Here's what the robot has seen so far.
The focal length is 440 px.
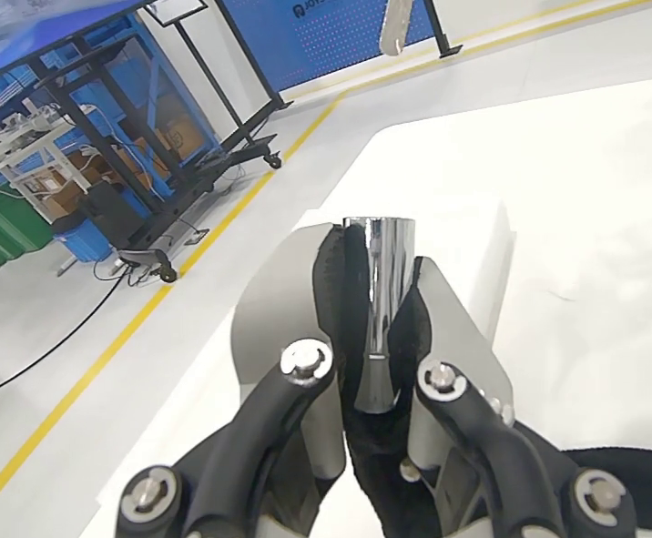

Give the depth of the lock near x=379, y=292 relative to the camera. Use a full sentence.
The estimated depth of the lock near x=379, y=292 from the camera is 0.12 meters.

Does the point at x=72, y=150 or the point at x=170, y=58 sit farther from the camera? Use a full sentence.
Comparing the point at x=72, y=150 with the point at x=170, y=58, the object at greater depth is the point at x=170, y=58.

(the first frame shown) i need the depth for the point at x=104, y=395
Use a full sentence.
The depth at the point at x=104, y=395 is 1.66 meters.

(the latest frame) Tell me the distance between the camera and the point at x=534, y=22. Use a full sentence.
The photo places the point at x=534, y=22 at a depth of 2.47 meters.

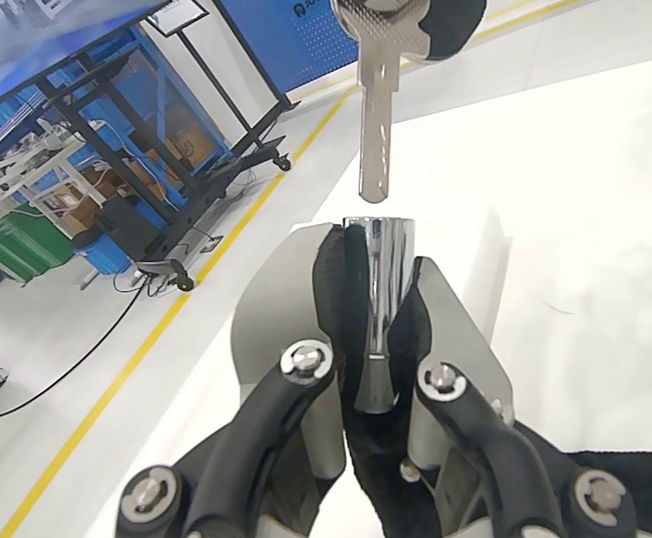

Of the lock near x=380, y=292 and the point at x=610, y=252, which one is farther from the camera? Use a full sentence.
Of the point at x=610, y=252 and the lock near x=380, y=292, the more remote from the camera is the point at x=610, y=252.

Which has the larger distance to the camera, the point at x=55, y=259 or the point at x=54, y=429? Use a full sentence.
Ranking the point at x=55, y=259 and the point at x=54, y=429 by depth, the farther comes out as the point at x=55, y=259.

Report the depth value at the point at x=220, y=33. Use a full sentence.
The point at x=220, y=33 is at a depth of 3.32 meters.

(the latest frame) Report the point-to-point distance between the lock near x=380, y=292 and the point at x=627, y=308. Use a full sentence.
Between the lock near x=380, y=292 and the point at x=627, y=308, the distance is 0.21 meters.

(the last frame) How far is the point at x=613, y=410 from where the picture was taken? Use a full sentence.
The range from the camera to the point at x=613, y=410 is 0.21 meters.

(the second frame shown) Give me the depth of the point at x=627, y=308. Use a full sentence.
In camera coordinates, the point at x=627, y=308 has a depth of 0.25 meters.

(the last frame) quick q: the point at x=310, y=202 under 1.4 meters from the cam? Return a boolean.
False

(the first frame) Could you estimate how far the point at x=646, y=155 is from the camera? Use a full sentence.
The distance from the camera to the point at x=646, y=155 comes out to 0.36 meters.

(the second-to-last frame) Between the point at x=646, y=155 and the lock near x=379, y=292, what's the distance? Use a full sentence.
The 3D distance between the point at x=646, y=155 and the lock near x=379, y=292 comes to 0.39 meters.

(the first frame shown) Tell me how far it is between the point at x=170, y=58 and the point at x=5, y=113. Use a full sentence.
Going straight from the point at x=170, y=58 to the point at x=5, y=113 covers 1.27 meters.

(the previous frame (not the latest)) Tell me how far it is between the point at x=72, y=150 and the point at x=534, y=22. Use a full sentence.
The distance of the point at x=72, y=150 from the point at x=534, y=22 is about 2.77 meters.

